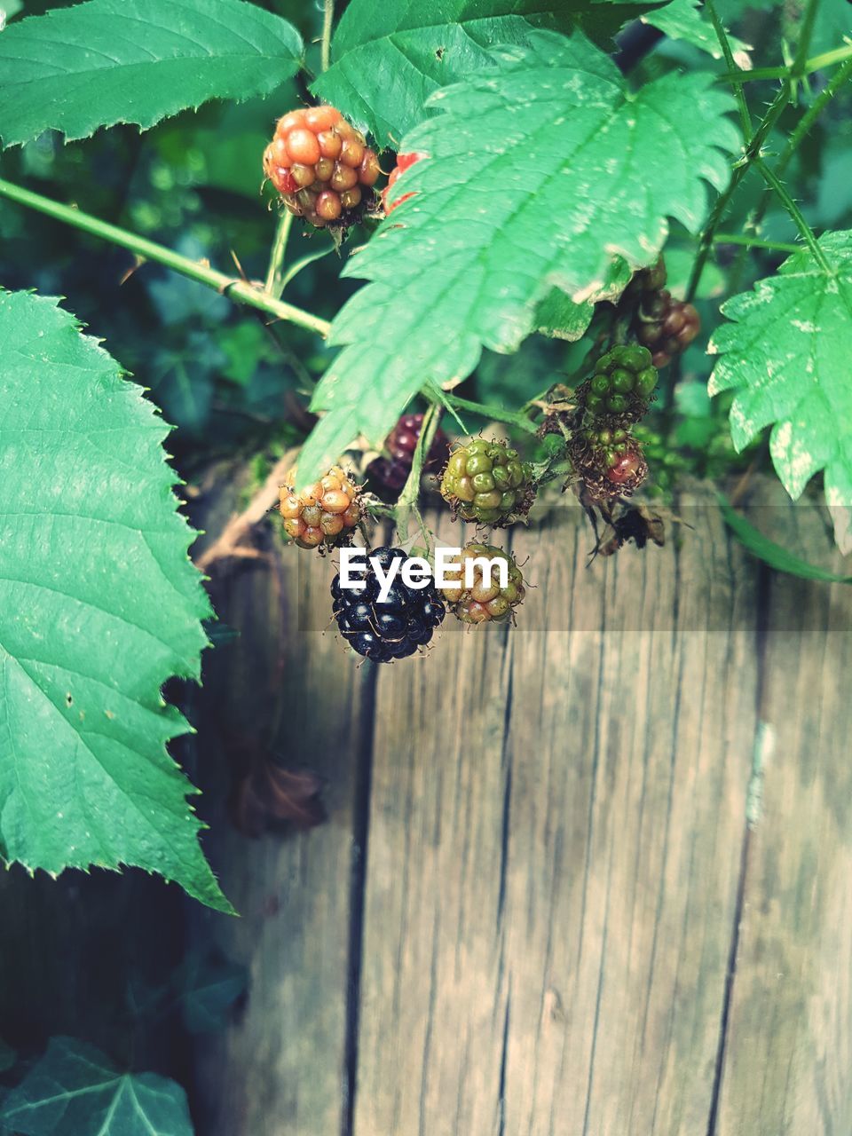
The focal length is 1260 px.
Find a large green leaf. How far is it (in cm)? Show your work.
Position in the image: (515, 219)
Opposite edges: (300, 465), (709, 76)
Size in the image = √((709 − 300)² + (465 − 76)²) = 564 px
True size ≈ 7.1 cm
Depth = focal length × true size / size in the image = 1260 × 7.1 / 564 = 15.9 cm
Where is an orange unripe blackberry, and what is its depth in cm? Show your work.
Position in the image: (320, 166)
Opposite edges: (290, 112), (353, 223)
Size in the image = √((353 − 290)² + (223 − 112)²) = 128 px
True size ≈ 1.9 cm
Depth = focal length × true size / size in the image = 1260 × 1.9 / 128 = 18.7 cm
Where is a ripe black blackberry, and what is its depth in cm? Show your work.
Position in the image: (386, 613)
Opposite edges: (333, 600), (437, 625)
Size in the image = √((437 − 333)² + (625 − 600)²) = 107 px
True size ≈ 1.6 cm
Depth = focal length × true size / size in the image = 1260 × 1.6 / 107 = 18.8 cm
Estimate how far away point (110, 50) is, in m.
0.206
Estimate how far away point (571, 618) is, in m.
0.242
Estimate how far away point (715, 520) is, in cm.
24.1
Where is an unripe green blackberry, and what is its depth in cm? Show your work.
Position in the image: (487, 483)
Opposite edges: (446, 466), (532, 502)
Size in the image = √((532 − 446)² + (502 − 466)²) = 93 px
True size ≈ 1.3 cm
Depth = focal length × true size / size in the image = 1260 × 1.3 / 93 = 17.6 cm
